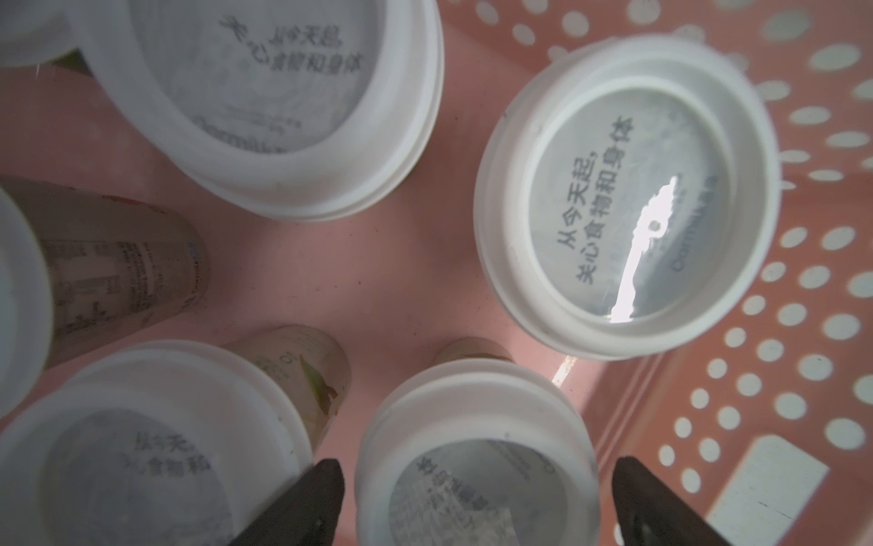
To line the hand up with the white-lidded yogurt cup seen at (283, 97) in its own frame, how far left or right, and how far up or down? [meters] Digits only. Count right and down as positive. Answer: (-0.040, -0.093)
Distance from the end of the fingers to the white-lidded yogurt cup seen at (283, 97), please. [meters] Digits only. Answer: 0.103
